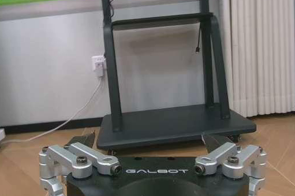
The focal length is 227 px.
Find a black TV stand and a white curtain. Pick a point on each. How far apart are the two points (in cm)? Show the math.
Black TV stand: pixel (172, 122), depth ≈ 111.7 cm
White curtain: pixel (259, 25), depth ≈ 118.3 cm
Difference across the image ≈ 68.2 cm
Depth difference = 118.3 - 111.7 = 6.6 cm
Distance = sqrt(difference across the image^2 + depth difference^2) = sqrt(68.2^2 + 6.6^2) = 68.5 cm
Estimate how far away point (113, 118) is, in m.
1.055
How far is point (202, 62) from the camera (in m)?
1.269
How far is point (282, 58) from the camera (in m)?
1.205
